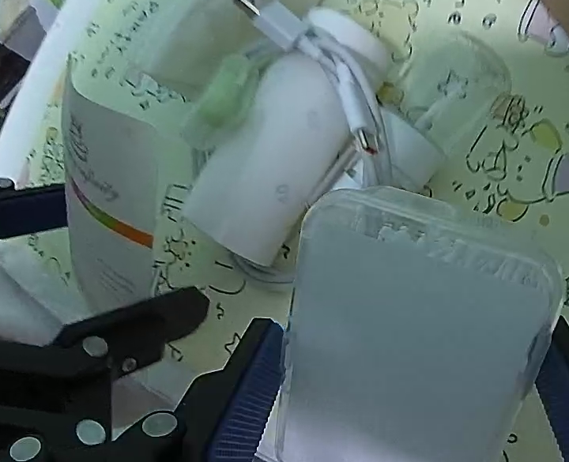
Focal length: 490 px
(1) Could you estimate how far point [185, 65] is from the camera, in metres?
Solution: 0.212 metres.
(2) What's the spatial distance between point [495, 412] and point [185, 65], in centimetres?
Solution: 18.8 centimetres.
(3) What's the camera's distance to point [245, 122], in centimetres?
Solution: 18.5 centimetres.
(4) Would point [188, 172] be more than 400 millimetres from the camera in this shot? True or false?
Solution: False.
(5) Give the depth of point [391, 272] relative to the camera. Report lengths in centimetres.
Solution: 10.2 centimetres.
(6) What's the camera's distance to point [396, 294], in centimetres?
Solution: 10.2 centimetres.
